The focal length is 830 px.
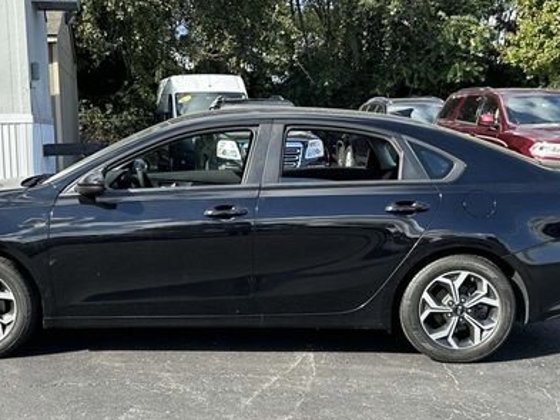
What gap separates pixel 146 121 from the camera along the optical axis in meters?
25.4

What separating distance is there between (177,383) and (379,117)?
2.22m

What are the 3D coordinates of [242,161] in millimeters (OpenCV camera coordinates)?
(-242, -314, 5404)

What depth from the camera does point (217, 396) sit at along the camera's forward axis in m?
4.68

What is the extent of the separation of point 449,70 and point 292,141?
2332cm

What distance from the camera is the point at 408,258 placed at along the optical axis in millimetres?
5319

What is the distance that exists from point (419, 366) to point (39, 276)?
2.49 meters

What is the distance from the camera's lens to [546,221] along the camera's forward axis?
5.44 meters

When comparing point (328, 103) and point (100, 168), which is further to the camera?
point (328, 103)

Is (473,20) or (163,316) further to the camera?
(473,20)

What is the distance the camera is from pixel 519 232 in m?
5.38

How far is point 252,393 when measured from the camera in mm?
4743

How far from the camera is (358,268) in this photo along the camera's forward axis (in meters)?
5.31

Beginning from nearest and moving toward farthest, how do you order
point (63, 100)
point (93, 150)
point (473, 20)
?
1. point (93, 150)
2. point (63, 100)
3. point (473, 20)

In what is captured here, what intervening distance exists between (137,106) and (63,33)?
19.1 ft

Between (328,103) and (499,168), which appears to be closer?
(499,168)

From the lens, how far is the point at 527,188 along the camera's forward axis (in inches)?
217

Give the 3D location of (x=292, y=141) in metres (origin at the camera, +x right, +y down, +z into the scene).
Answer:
(0.08, -0.44, 5.43)

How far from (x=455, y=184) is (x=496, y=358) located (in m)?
1.19

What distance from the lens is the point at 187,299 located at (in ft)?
17.2

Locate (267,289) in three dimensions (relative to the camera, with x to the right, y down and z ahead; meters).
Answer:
(-0.08, 0.51, 5.27)

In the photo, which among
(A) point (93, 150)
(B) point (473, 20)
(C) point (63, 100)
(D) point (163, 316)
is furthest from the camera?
(B) point (473, 20)

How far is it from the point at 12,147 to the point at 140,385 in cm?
761
